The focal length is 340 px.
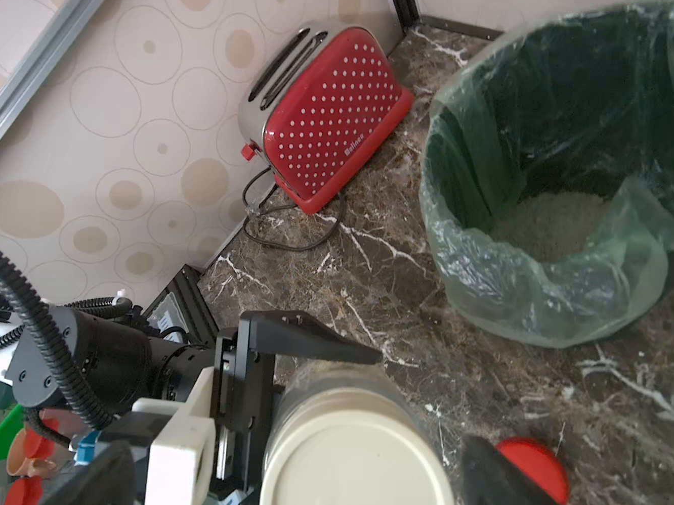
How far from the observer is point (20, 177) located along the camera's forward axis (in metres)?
0.501

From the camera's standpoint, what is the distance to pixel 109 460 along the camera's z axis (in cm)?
7.7

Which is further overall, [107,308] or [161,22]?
[161,22]

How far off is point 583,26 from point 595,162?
0.515ft

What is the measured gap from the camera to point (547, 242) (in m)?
0.428

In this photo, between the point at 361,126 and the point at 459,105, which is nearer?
the point at 459,105

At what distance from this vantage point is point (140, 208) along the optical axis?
649 millimetres

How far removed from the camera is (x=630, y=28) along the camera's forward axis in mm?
275

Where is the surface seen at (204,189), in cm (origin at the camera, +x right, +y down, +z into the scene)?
(-28.9, -12.8, 71.2)

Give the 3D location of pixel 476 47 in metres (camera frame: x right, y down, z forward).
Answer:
(0.243, -0.338, 0.648)

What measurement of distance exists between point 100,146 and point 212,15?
11.19 inches

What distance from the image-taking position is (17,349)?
0.195 m

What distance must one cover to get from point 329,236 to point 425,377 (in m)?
0.277

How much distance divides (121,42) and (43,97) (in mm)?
143

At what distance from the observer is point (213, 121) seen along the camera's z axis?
0.652 meters

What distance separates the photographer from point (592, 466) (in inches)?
14.53

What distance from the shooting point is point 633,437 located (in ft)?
1.202

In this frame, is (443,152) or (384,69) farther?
(384,69)

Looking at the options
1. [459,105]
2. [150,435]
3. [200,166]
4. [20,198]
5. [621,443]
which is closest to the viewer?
[150,435]

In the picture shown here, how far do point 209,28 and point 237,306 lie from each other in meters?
0.467

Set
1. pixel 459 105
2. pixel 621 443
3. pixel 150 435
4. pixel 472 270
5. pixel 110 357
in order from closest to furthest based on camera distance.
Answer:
pixel 150 435 → pixel 110 357 → pixel 472 270 → pixel 459 105 → pixel 621 443

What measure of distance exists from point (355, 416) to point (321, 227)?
51.5 centimetres

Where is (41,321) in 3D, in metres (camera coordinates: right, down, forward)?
(-0.131, 0.029, 0.135)
